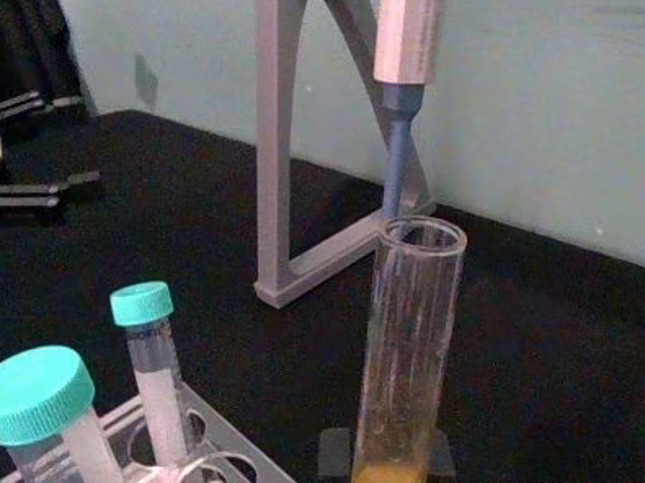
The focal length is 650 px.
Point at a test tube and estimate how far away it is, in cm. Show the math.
Pixel: (407, 428)
Edges: (362, 392), (437, 404)
Span in pixels = sqrt((437 - 362)^2 + (404 - 392)^2) = 76 px
Physical span ≈ 1.6 cm
Distance = focal length * physical span / span in pixels = 650 * 1.6 / 76 = 13.7 cm
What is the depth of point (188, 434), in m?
0.249
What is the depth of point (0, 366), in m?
0.213
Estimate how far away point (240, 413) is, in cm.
35.4
